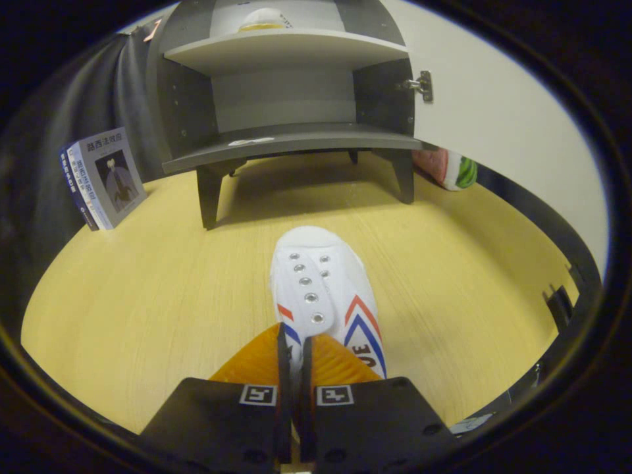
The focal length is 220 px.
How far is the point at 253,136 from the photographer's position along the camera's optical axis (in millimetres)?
284

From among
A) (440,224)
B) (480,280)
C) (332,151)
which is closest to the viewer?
(480,280)

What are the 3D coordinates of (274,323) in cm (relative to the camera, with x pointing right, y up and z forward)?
(-3.5, -8.6, 17.2)

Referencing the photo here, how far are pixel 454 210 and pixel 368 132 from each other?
8.58 inches

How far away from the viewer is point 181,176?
0.536m

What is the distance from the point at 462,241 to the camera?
0.860 feet

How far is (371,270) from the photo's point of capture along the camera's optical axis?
8.80 inches

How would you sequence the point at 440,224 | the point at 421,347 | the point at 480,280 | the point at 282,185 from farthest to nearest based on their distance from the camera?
the point at 282,185, the point at 440,224, the point at 480,280, the point at 421,347

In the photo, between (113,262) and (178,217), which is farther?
(178,217)

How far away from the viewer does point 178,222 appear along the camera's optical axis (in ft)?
1.036

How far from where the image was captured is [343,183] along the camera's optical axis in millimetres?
416

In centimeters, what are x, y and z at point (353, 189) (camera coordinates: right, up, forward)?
(7.0, 10.0, 38.9)

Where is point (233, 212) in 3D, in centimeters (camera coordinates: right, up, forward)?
(-13.3, 4.7, 33.1)

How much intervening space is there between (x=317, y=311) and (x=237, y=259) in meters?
0.141

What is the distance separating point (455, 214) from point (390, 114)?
0.242m

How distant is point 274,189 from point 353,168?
0.211 m

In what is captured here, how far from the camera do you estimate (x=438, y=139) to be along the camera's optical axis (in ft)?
0.732

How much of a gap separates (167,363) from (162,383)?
25 millimetres

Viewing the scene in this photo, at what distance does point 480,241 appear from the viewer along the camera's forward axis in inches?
10.33

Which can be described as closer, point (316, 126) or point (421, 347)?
point (421, 347)

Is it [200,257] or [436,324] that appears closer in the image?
[436,324]

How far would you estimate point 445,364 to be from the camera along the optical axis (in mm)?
127
